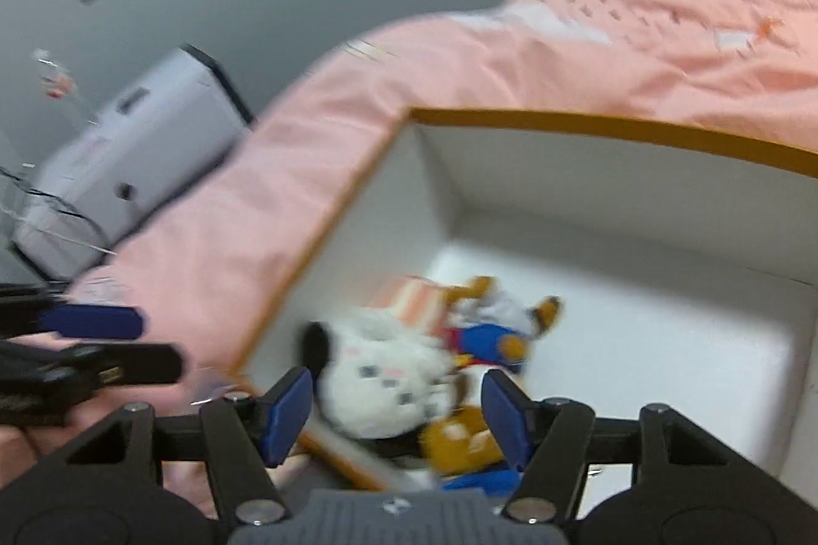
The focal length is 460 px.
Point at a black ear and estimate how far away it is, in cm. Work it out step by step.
Location: (313, 347)
Edges: (315, 322), (315, 386)
Apparent size = 386 − 322 = 64 px
Physical size ≈ 4.0 cm
Depth = focal length × physical size ÷ apparent size = 460 × 4.0 ÷ 64 = 28.8 cm
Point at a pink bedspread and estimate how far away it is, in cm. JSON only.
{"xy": [732, 24], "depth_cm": 38.9}
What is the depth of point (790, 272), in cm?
21.7
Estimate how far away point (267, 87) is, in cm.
127.7
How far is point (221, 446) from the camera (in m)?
0.07
